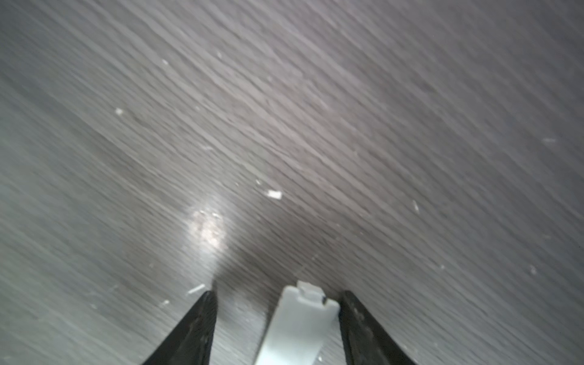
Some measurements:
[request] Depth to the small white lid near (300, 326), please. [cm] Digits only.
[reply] 9.8
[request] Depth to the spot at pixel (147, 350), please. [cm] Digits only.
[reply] 10.4
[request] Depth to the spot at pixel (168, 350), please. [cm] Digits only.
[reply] 6.1
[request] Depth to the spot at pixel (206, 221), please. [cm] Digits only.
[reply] 9.2
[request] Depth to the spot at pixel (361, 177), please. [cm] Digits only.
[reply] 8.7
